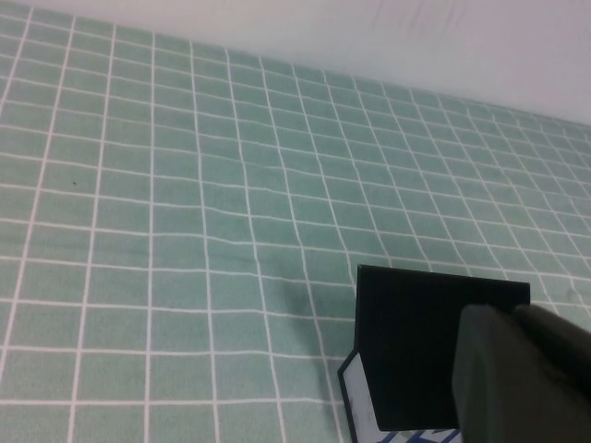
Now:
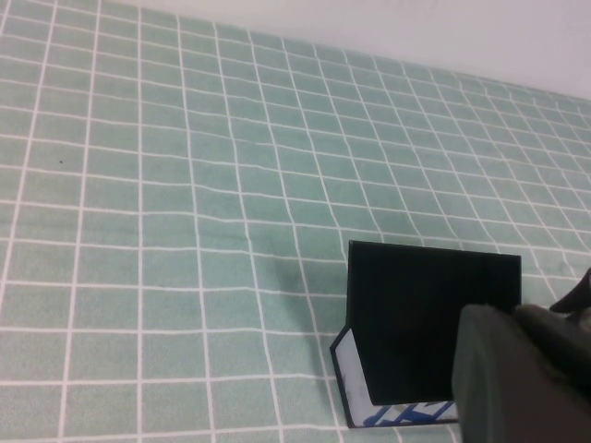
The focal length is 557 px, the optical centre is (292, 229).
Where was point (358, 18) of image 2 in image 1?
[367, 46]
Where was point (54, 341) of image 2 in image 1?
[63, 360]
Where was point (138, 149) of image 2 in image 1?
[151, 171]
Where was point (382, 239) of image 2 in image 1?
[390, 263]
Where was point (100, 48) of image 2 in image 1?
[114, 72]
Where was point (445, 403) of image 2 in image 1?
[453, 431]
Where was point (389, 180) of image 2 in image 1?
[397, 204]
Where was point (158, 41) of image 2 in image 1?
[171, 66]
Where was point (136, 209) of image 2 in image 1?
[147, 230]
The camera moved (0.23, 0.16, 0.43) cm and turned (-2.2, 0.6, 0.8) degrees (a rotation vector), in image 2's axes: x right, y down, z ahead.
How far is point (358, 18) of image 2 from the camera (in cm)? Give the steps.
Same point in image 1: (367, 46)
Lens distortion: small
With the camera's turn undone = (367, 46) rotated by (2.2, -0.6, -0.8) degrees = (359, 21)
Parallax in y = 21 - 18 = 3 px, too small to triangulate
Depth ≈ 78.9 cm
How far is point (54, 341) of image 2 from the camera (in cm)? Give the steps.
Same point in image 1: (63, 360)
Lens distortion: small
With the camera's turn undone = (63, 360) rotated by (2.2, -0.6, -0.8) degrees = (60, 341)
Parallax in x = 60 - 54 = 6 px, too small to triangulate
Depth ≈ 39.4 cm
